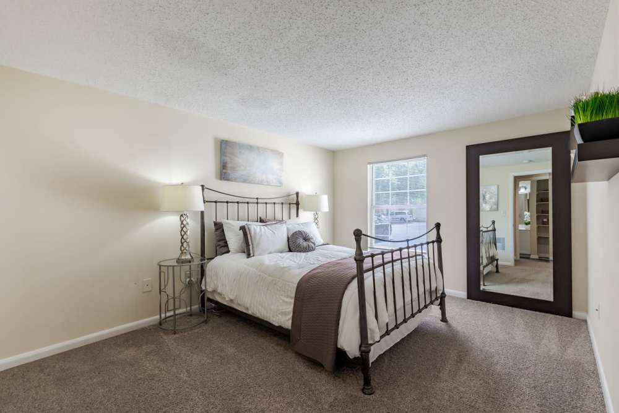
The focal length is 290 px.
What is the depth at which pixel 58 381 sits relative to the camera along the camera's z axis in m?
2.02

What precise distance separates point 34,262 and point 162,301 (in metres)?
1.14

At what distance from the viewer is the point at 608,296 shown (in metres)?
1.75

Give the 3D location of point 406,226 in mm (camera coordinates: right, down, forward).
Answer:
(1537, 322, 4523)

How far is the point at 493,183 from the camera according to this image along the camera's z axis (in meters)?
3.59

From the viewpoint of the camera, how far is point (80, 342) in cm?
252

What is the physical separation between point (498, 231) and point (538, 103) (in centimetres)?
151

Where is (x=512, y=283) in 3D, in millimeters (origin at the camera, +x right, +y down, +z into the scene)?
(2448, 934, 3465)

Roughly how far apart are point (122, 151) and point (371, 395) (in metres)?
2.98

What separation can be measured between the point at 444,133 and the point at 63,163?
4321 millimetres

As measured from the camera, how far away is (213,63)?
2230 mm

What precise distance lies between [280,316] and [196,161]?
2.05m

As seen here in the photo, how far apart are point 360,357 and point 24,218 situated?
2863 mm

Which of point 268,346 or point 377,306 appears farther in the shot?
point 268,346

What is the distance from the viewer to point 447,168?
396 centimetres

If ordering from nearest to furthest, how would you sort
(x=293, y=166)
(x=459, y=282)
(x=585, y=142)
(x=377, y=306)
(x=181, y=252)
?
1. (x=585, y=142)
2. (x=377, y=306)
3. (x=181, y=252)
4. (x=459, y=282)
5. (x=293, y=166)

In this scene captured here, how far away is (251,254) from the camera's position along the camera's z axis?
121 inches

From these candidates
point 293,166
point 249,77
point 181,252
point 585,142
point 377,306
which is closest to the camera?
point 585,142

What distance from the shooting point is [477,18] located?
67.3 inches

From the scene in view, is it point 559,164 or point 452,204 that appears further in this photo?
point 452,204

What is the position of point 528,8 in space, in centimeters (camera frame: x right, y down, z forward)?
(125, -112, 163)

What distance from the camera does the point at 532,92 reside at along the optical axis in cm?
275

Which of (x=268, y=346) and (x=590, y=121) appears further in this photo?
(x=268, y=346)
